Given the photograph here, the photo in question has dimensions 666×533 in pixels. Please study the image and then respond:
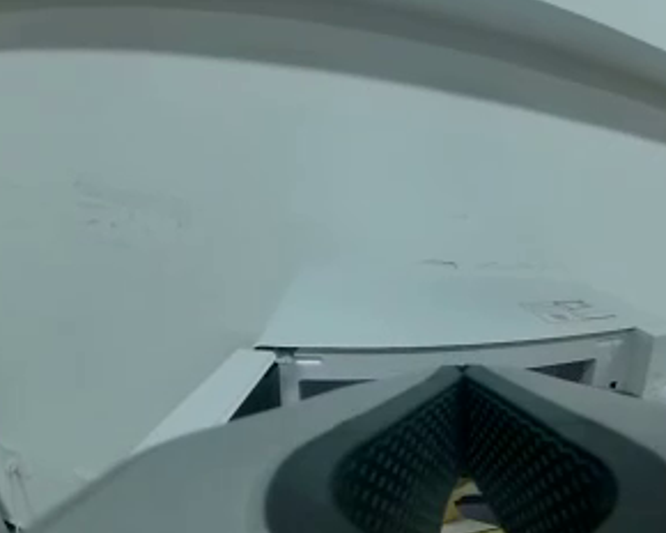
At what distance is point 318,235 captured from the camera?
0.675 metres

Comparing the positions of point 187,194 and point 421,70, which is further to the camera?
point 187,194

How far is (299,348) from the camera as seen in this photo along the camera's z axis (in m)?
0.277

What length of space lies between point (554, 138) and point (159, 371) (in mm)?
977

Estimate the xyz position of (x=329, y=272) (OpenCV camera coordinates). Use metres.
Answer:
(-0.007, 0.011, 0.683)

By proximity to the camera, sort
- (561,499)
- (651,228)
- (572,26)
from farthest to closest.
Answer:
(651,228) → (572,26) → (561,499)

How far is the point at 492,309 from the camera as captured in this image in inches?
14.56

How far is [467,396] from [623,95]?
0.913 metres

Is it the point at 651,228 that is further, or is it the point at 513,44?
the point at 651,228

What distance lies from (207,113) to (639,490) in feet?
2.456

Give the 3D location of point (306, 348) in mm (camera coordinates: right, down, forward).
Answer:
(-21, 62, 277)

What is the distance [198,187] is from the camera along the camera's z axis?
2.206 feet

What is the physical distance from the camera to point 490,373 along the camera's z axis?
0.327ft

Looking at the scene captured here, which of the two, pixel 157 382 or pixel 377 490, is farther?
pixel 157 382

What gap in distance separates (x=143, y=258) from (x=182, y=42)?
0.427m

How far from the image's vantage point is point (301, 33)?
0.602 metres

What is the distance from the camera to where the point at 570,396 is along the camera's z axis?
0.076 metres

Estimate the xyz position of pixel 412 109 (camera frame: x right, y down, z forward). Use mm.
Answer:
(142, -305, 616)

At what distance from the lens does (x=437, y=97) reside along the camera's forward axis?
608 millimetres

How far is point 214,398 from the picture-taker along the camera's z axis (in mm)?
200

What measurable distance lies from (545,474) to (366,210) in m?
0.615

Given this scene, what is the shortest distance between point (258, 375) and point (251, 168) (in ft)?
1.664

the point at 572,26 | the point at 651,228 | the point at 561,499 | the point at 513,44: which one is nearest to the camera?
the point at 561,499
